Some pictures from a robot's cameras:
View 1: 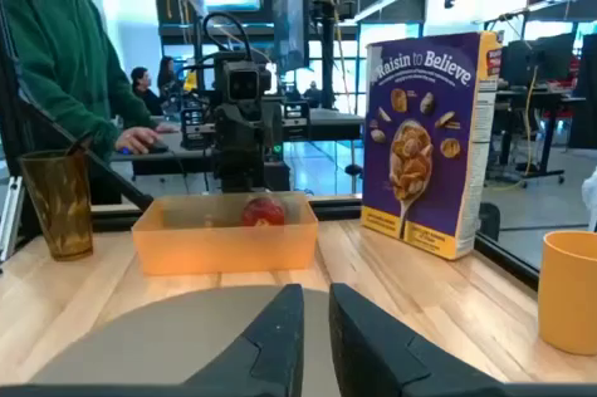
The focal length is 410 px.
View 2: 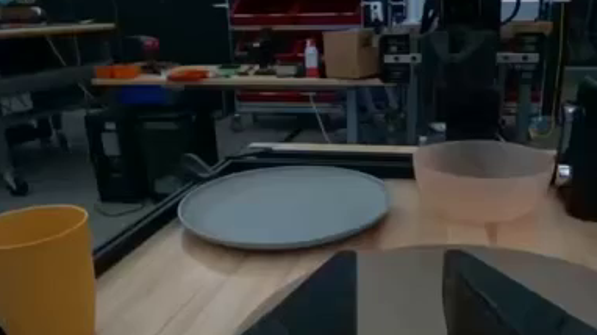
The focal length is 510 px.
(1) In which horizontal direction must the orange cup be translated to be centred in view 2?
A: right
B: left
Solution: A
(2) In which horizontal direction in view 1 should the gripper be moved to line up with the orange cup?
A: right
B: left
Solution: A
